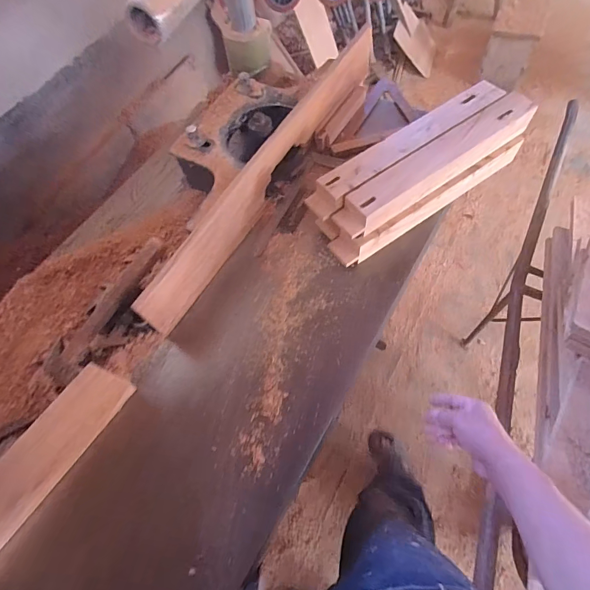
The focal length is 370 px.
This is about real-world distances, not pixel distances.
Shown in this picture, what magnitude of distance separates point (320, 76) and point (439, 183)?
358 millimetres

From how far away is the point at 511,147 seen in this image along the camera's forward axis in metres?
0.742

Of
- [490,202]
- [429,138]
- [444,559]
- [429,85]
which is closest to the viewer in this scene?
[444,559]

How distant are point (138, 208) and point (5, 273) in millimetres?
747

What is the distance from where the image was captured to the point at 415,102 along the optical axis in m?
2.107

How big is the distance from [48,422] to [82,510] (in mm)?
180

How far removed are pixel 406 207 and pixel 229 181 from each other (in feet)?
1.101

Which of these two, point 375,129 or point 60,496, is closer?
point 60,496

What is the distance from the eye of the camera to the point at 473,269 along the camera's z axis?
1.600 metres

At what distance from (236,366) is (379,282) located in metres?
0.309

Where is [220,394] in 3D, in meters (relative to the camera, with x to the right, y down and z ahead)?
(-0.128, 0.170, 0.631)

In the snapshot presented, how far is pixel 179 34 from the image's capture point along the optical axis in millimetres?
1568

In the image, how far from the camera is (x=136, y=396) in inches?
25.59

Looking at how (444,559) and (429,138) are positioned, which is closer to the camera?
(444,559)

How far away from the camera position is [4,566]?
56.6 centimetres

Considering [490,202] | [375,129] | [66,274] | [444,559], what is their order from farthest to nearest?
[490,202] > [375,129] > [66,274] > [444,559]

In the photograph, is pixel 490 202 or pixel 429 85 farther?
pixel 429 85

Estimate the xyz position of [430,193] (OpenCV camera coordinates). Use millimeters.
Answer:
(259, -194, 702)

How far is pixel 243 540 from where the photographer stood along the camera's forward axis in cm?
53.2

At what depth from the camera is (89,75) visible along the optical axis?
4.452ft

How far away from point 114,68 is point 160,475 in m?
1.512

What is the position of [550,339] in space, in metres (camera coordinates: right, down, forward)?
(0.618, 0.108, 0.888)

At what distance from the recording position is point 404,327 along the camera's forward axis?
1505 mm
